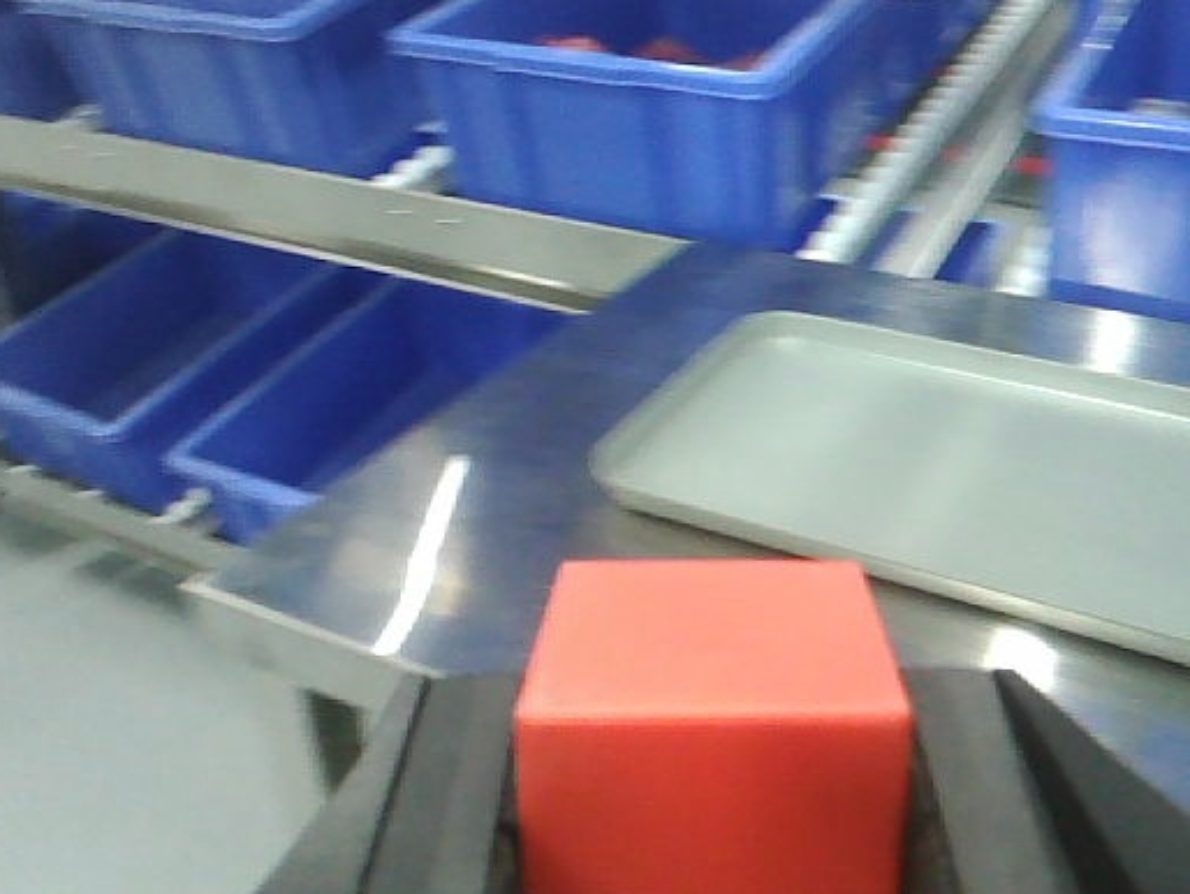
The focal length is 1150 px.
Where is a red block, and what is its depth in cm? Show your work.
Pixel: (716, 721)
Opposite edges: (519, 796), (906, 796)
Size in the image = 906 - 519 = 387 px
Actual size ≈ 3.3 cm
Depth = focal length * actual size / size in the image = 1150 * 3.3 / 387 = 9.8 cm
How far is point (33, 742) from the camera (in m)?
1.467
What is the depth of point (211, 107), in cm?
117.8
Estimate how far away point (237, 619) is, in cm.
57.7
